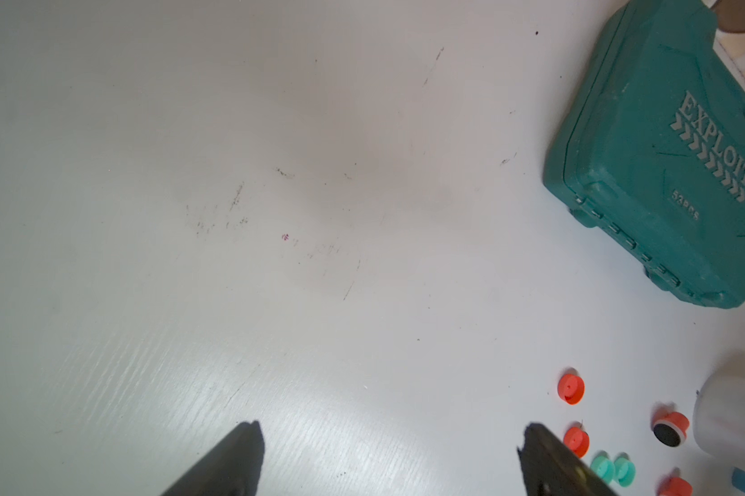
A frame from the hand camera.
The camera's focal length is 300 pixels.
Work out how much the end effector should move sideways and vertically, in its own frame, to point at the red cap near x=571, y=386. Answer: Right: 17.7 cm, down: 14.4 cm.
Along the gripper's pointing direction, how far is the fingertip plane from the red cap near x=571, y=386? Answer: 15.4 cm.
